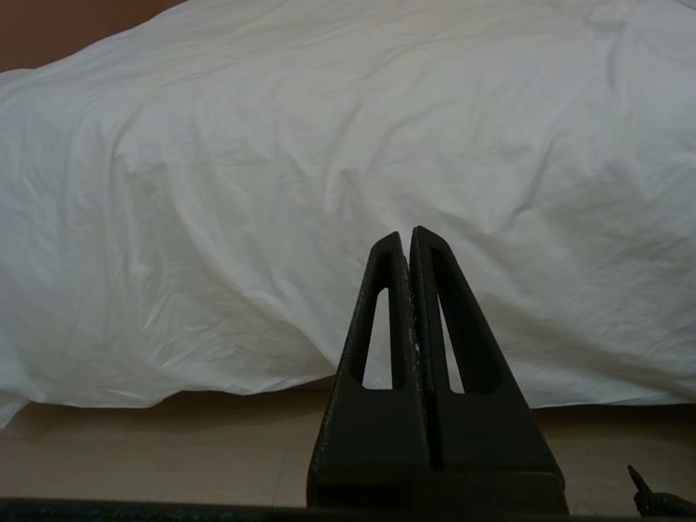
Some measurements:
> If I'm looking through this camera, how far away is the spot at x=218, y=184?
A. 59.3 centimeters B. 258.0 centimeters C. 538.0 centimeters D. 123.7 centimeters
A
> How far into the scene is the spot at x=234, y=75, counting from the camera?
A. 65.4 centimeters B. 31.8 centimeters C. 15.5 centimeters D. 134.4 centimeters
A
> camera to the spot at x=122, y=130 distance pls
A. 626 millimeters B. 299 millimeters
A
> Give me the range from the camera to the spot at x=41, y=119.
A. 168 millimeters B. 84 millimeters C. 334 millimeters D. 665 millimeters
D
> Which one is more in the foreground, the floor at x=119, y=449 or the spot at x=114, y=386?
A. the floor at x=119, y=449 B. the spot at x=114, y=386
B
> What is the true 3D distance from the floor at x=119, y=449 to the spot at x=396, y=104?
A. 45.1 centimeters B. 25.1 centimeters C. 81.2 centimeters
C
